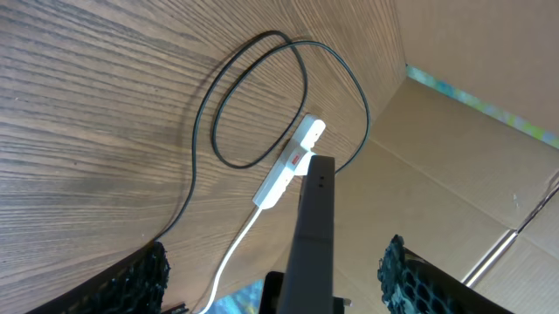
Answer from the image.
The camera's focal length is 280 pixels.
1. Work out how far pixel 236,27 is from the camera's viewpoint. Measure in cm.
~30.0 cm.
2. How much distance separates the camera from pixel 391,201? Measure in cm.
~81.6 cm.
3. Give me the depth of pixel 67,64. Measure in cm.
~21.1 cm.
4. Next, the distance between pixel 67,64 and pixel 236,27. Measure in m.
~0.159 m.
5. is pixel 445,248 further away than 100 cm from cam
Nope.
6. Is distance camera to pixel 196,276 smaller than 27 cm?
Nope.
